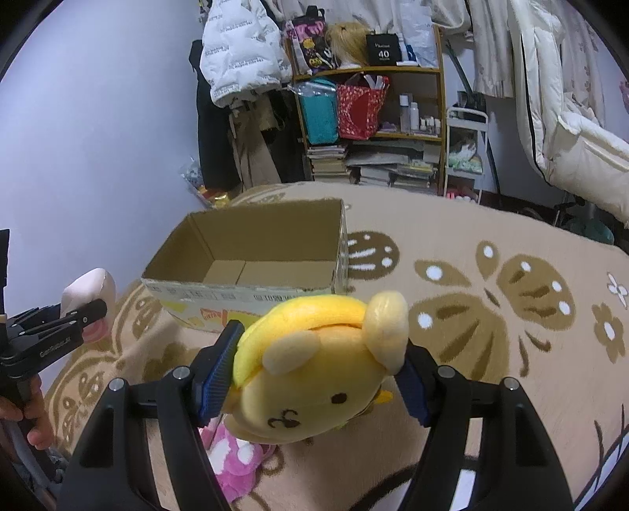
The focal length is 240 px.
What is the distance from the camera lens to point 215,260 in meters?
0.417

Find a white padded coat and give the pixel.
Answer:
(240,47)

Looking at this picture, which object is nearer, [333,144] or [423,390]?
[423,390]

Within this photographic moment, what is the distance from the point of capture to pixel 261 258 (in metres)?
0.394

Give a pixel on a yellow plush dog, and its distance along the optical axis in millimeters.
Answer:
[319,370], 79 millimeters

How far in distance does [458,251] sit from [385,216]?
16.2 cm

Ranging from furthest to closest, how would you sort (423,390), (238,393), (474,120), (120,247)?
1. (120,247)
2. (474,120)
3. (238,393)
4. (423,390)

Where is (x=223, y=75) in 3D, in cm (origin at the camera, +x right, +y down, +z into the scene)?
(-34.3, -70.1, 67.2)

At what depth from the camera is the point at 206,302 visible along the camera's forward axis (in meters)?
0.250

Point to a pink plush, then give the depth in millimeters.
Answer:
[232,460], 148 millimeters

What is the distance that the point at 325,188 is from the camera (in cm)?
60.5

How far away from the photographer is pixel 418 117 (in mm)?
937

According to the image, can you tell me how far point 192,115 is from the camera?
3.467 ft

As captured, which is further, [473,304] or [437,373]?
[473,304]

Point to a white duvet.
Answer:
(582, 149)

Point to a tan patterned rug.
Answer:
[491, 299]

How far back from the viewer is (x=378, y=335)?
0.259 ft

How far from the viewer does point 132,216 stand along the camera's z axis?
95.3 cm

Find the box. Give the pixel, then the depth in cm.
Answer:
(252, 252), 38.7 cm

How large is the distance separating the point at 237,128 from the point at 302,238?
964 millimetres

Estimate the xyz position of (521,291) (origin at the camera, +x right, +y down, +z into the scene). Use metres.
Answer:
(0.309, 0.046, 0.262)

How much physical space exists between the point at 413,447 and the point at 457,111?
112.4 cm

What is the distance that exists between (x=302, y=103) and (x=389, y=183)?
581 mm
